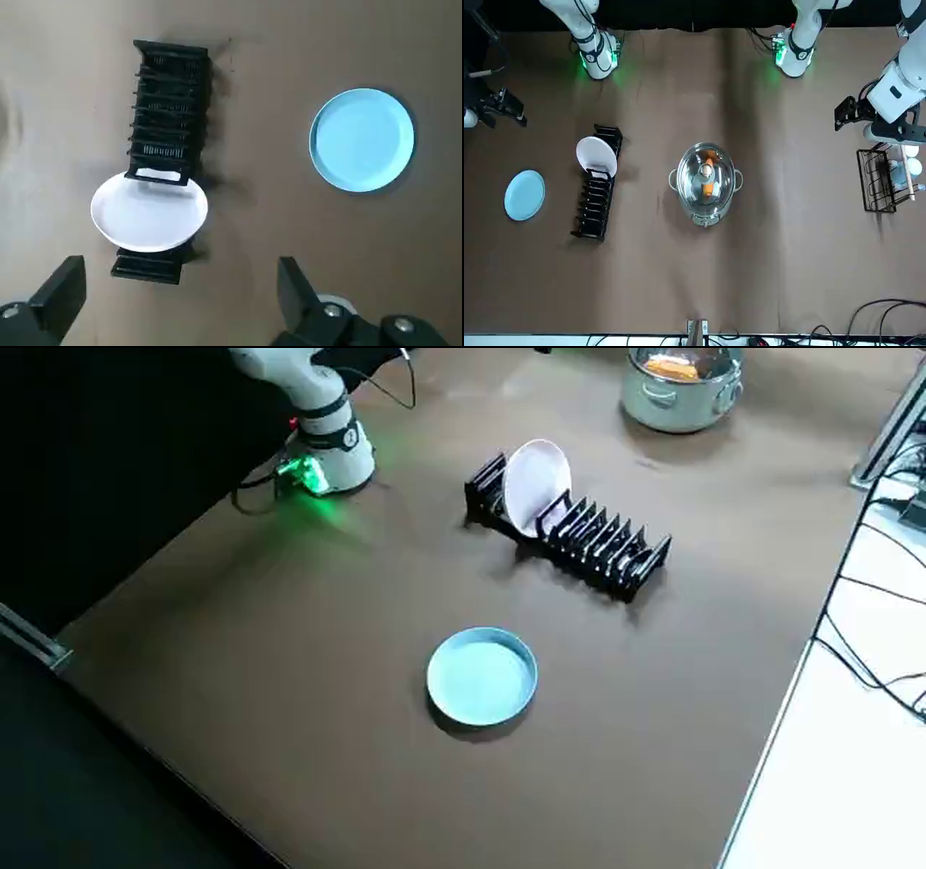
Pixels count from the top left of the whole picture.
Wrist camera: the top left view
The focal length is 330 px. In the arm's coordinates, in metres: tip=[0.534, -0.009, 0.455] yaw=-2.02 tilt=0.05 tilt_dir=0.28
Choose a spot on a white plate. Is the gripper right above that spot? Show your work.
White plate: at (149, 213)
Spot straight below the gripper: (206, 155)
Offset right in the image ≈ -0.093 m
Offset up in the image ≈ -0.086 m
Image right, in the arm's axes = (cos(yaw), sin(yaw)) = (cos(-2.02), sin(-2.02)) = (-0.434, -0.901)
Image up, in the arm's axes = (-sin(yaw), cos(yaw)) = (0.901, -0.434)
Move = offset right × image right + offset up × image up = -0.093 × (-0.434, -0.901) + (-0.086) × (0.901, -0.434) = (-0.037, 0.121) m
Target = tip + move = (0.534, -0.009) + (-0.037, 0.121) = (0.497, 0.112) m
Length of the move = √((-0.037)² + 0.121²) = 0.127 m
Lined up (within 0.02 m)? 0.127 ≥ 0.02, so no
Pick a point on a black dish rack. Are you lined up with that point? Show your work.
Black dish rack: at (167, 110)
Spot straight below the gripper: (206, 155)
Offset right in the image ≈ -0.065 m
Offset up in the image ≈ 0.083 m
Image right, in the arm's axes = (cos(yaw), sin(yaw)) = (cos(-2.02), sin(-2.02)) = (-0.434, -0.901)
Image up, in the arm's axes = (-sin(yaw), cos(yaw)) = (0.901, -0.434)
Move = offset right × image right + offset up × image up = -0.065 × (-0.434, -0.901) + 0.083 × (0.901, -0.434) = (0.103, 0.023) m
Target = tip + move = (0.534, -0.009) + (0.103, 0.023) = (0.637, 0.014) m
Length of the move = √(0.103² + 0.023²) = 0.106 m
Lined up (within 0.02 m)? 0.106 ≥ 0.02, so no
